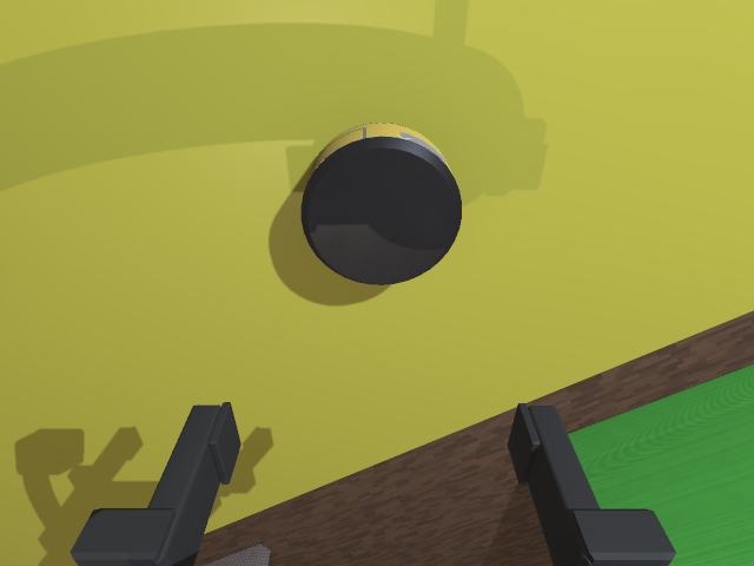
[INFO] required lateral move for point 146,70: left
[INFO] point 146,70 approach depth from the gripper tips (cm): 14.9
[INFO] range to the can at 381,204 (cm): 22.3
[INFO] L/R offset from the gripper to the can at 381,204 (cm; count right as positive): +0.3
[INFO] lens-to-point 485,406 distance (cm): 36.4
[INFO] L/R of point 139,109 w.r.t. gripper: left
